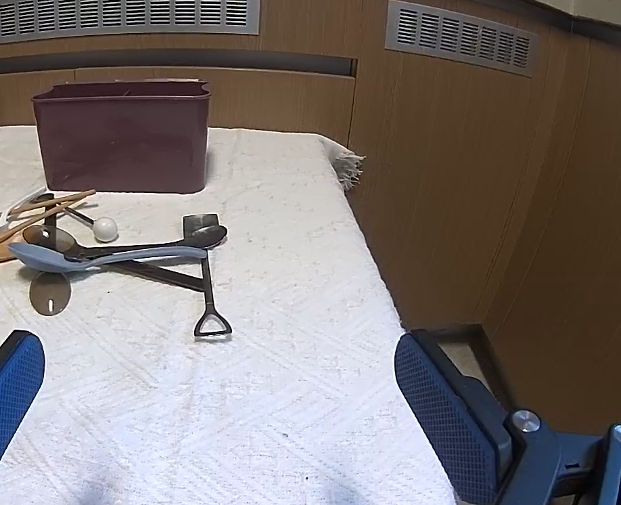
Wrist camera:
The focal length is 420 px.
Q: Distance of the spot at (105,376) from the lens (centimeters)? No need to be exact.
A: 22 cm
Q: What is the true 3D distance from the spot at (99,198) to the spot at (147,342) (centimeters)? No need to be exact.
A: 22 cm
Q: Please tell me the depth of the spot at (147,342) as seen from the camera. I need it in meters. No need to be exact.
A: 0.25 m
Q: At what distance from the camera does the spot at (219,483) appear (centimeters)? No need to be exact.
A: 18 cm
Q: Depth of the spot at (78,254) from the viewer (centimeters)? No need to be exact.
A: 29 cm
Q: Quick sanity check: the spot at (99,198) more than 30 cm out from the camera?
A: Yes
